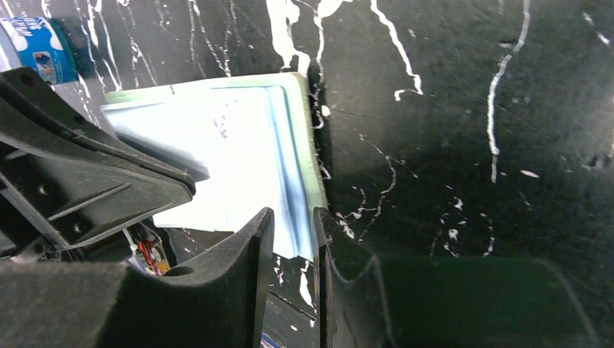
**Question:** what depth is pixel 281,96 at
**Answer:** 5.7 inches.

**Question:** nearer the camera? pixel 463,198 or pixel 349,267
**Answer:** Pixel 349,267.

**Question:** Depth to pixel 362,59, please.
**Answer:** 4.7 inches.

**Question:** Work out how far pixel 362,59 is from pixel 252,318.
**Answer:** 3.9 inches.

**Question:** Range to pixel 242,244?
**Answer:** 3.8 inches.

